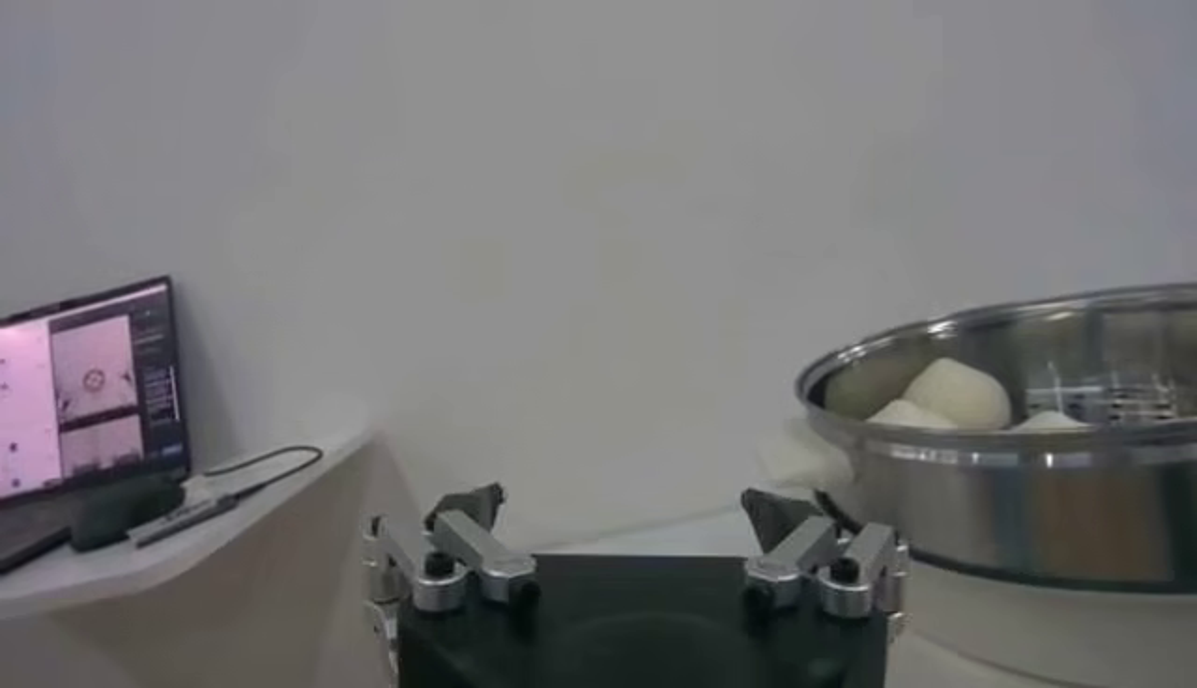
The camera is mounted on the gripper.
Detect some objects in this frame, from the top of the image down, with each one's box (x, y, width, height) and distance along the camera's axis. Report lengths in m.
black laptop: [0, 277, 191, 297], 0.793 m
stainless steel steamer pot: [797, 284, 400, 309], 0.250 m
white steamed bun: [903, 357, 109, 73], 0.426 m
white steamed bun: [868, 398, 88, 32], 0.390 m

